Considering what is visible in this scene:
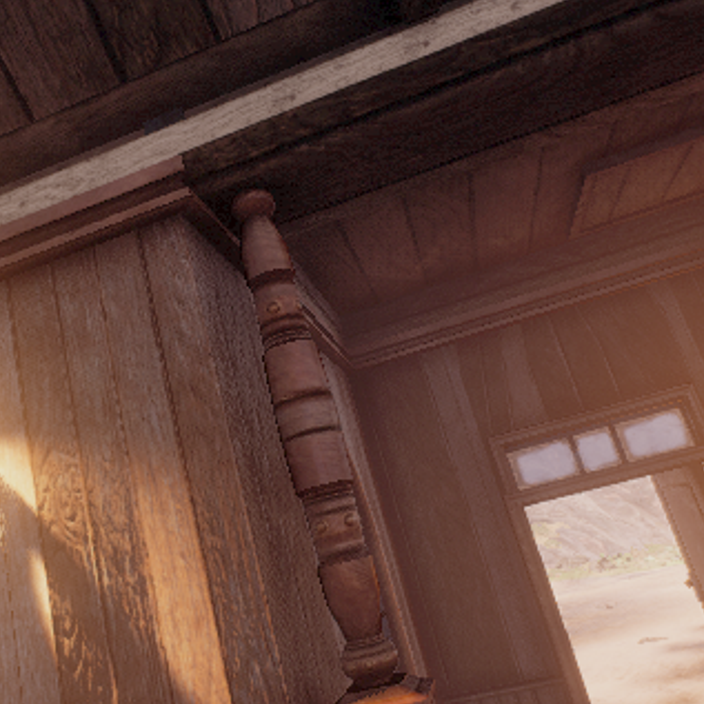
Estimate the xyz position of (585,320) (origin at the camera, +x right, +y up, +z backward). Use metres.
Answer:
(2.03, 0.29, -6.66)

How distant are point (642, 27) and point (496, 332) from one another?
4008mm

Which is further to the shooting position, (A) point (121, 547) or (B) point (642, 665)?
(B) point (642, 665)

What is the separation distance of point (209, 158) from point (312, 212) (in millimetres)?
693

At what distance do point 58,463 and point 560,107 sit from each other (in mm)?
2728

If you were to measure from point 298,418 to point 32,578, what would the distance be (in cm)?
131

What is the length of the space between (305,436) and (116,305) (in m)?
1.04

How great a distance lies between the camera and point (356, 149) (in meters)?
3.14

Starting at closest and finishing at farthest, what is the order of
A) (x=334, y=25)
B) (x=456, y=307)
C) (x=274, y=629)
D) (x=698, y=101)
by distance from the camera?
(x=274, y=629) < (x=334, y=25) < (x=698, y=101) < (x=456, y=307)

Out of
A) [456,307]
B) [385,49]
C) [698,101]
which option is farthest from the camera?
[456,307]

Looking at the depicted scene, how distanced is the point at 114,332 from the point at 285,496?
1113 mm

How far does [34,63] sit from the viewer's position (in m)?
3.11

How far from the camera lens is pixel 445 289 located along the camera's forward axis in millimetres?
6891

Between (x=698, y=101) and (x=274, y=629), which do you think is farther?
(x=698, y=101)

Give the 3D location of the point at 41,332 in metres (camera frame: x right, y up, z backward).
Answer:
(-1.43, 0.09, -3.08)

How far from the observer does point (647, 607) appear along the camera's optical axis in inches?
769

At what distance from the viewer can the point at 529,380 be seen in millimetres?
6632

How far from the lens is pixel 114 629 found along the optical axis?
108 inches

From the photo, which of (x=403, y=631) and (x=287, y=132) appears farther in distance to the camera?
(x=403, y=631)

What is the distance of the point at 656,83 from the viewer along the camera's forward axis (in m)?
3.38

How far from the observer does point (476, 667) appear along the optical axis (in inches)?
245

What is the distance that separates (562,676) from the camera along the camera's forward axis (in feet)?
19.8

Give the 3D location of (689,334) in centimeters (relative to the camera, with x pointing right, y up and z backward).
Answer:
(282, 16, -649)
